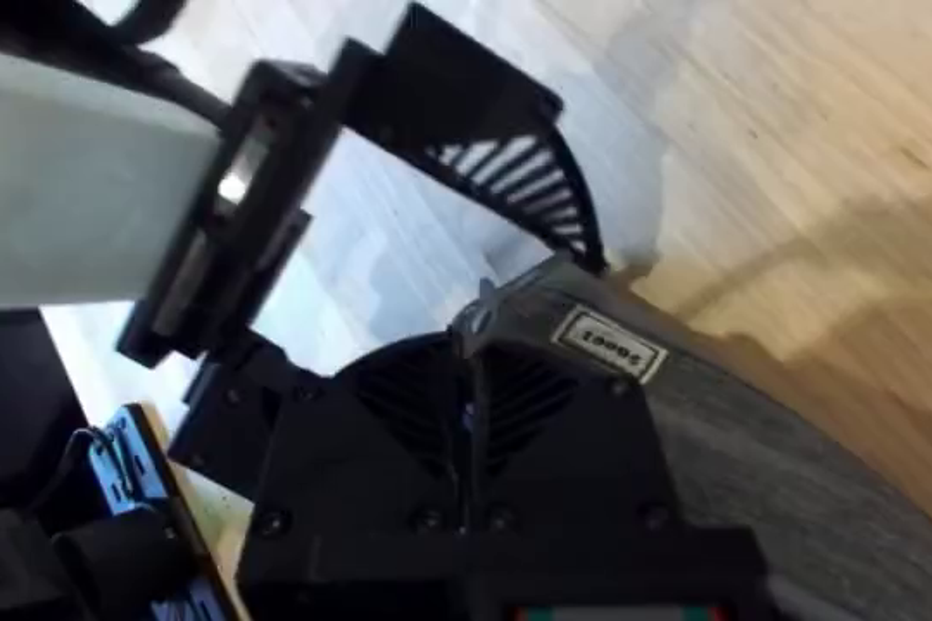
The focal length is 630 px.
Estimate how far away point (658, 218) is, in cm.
25.5
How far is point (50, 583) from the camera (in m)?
0.344
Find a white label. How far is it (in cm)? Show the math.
Pixel: (608, 342)
Opposite edges: (563, 320), (657, 367)
Size in the image = √((657 - 563)² + (367 - 320)²) = 105 px
Physical size ≈ 3.5 cm
Depth = focal length × physical size / size in the image = 630 × 3.5 / 105 = 21.0 cm
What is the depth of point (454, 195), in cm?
30.9
